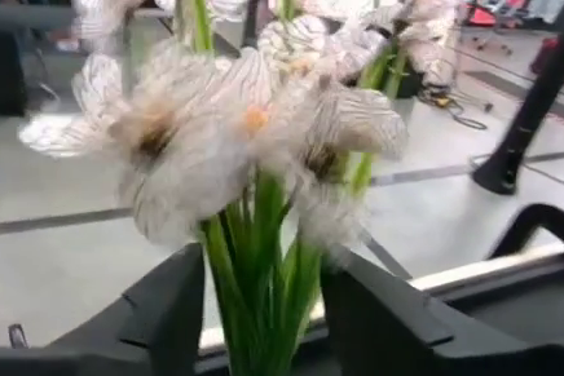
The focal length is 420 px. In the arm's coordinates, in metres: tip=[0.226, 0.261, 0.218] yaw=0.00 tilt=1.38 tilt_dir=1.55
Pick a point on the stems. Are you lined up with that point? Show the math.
Stems: pixel (258, 278)
Where the gripper would land if lowered straight down: (268, 265)
Error right in the image ≈ -0.002 m
Error up in the image ≈ -0.003 m
Image right, in the arm's axes = (cos(yaw), sin(yaw)) = (cos(0.00), sin(0.00)) = (1.000, 0.000)
Image up, in the arm's axes = (-sin(yaw), cos(yaw)) = (0.000, 1.000)
Move = error right · image right + error up · image up = -0.002 · (1.000, 0.000) + (-0.003) · (0.000, 1.000) = (-0.002, -0.003) m
New position = tip + move = (0.226, 0.261) + (-0.002, -0.003) = (0.224, 0.258) m
Distance to move = √((-0.002)² + (-0.003)²) = 0.004 m
Lined up (within 0.02 m)? 0.004 < 0.02, so yes
